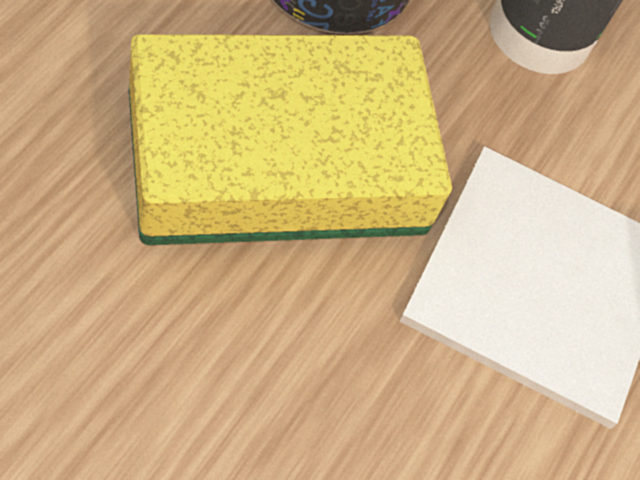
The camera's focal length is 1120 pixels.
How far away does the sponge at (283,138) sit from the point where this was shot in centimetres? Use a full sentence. The depth of the sponge at (283,138) is 38.4 centimeters.
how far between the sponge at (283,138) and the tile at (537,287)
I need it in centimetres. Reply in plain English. Straight-line distance, the sponge at (283,138) to the tile at (537,287): 10.7 centimeters.
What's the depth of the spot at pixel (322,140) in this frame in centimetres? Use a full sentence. Seen from the camera, the spot at pixel (322,140) lies at a depth of 38.7 centimeters.
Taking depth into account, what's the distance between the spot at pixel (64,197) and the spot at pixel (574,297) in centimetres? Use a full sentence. The vector from the spot at pixel (64,197) to the spot at pixel (574,297) has a length of 18.7 centimeters.
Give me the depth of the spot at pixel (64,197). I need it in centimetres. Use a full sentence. The depth of the spot at pixel (64,197) is 39.5 centimeters.
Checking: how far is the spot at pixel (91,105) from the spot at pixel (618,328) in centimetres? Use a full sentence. The segment joining the spot at pixel (91,105) and the spot at pixel (618,328) has a length of 21.0 centimeters.
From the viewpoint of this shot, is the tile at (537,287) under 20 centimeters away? nope
